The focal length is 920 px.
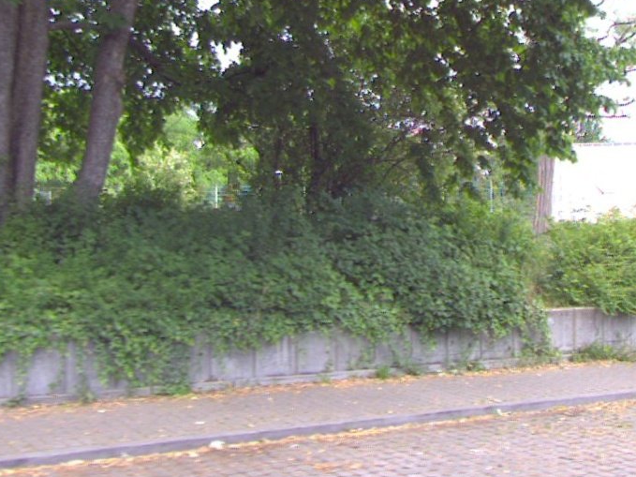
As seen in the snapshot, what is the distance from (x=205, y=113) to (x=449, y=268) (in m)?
5.66

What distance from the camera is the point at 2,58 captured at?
907 centimetres

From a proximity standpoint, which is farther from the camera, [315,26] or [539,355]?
[315,26]

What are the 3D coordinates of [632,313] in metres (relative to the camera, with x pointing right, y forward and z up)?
(3.34, 10.07, -0.76)

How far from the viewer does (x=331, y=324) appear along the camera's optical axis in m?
8.15

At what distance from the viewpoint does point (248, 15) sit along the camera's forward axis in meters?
10.9

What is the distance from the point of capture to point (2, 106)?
9219mm

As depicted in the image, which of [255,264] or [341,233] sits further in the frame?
[341,233]

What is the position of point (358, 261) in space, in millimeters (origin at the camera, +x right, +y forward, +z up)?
(384, 9091, -218)

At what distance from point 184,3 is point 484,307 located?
589 cm

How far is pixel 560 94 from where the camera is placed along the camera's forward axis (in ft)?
31.8

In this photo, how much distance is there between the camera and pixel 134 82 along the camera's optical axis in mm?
11304

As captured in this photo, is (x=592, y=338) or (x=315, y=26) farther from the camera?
(x=315, y=26)

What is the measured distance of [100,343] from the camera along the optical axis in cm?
714

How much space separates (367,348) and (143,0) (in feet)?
20.0

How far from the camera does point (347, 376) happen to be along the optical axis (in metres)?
7.98

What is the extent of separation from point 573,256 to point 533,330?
153 centimetres

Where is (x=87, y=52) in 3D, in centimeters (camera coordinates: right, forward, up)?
(-273, 1072, 211)

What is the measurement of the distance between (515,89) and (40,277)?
16.6 ft

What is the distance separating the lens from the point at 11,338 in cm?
672

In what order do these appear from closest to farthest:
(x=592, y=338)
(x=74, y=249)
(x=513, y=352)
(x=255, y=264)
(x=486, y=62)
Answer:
(x=74, y=249)
(x=255, y=264)
(x=513, y=352)
(x=592, y=338)
(x=486, y=62)

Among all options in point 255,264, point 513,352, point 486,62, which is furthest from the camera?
point 486,62

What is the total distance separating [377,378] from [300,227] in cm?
189
